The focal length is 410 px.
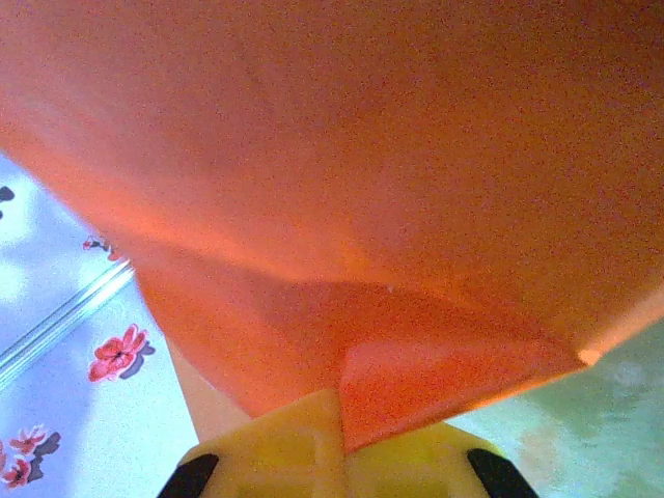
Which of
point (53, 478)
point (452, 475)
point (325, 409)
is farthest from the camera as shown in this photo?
point (53, 478)

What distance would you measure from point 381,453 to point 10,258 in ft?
2.318

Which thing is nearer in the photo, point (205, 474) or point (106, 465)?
point (205, 474)

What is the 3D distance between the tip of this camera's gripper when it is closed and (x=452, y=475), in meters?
0.039

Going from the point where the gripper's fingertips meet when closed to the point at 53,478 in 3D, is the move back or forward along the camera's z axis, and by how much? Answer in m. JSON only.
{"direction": "forward", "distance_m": 0.543}

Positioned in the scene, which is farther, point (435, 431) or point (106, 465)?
point (106, 465)

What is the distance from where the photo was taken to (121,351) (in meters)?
0.727

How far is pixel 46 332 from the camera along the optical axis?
0.717 meters

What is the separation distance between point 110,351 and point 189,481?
787 mm

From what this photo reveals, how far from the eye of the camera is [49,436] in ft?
2.169

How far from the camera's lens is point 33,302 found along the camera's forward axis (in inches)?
26.38

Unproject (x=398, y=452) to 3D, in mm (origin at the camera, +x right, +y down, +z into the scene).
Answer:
(11, 33, 66)

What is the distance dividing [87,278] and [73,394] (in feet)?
0.664

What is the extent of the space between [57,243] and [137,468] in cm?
38.4

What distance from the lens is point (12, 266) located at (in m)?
0.593

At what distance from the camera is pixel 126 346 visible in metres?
0.731

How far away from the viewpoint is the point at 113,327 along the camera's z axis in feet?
2.441

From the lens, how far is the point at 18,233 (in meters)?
0.565

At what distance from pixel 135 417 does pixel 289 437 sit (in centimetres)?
73.9

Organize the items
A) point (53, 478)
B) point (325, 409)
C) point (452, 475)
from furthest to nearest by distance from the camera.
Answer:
point (53, 478) > point (325, 409) > point (452, 475)

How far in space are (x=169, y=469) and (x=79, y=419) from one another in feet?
0.587

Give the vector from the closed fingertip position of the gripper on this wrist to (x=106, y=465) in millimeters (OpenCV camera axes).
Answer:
(-373, 314, 556)

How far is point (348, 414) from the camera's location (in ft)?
0.254

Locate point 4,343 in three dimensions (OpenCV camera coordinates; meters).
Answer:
(-0.562, 0.160, 0.679)

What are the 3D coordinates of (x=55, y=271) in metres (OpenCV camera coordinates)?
(-0.464, 0.036, 0.663)
